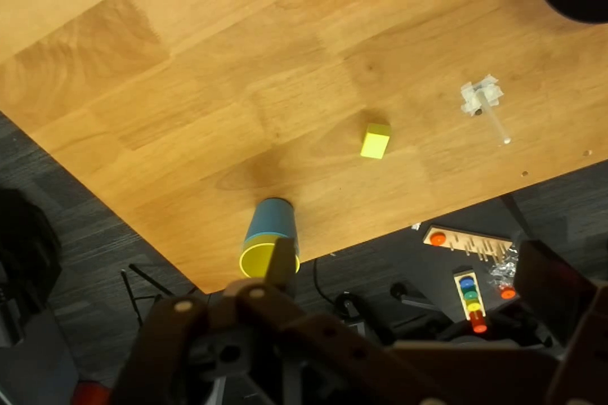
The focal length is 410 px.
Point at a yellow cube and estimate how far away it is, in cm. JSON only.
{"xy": [379, 131], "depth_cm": 51.0}
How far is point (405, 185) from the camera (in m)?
0.593
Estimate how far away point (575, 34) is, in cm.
45.4
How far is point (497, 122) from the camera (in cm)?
45.6
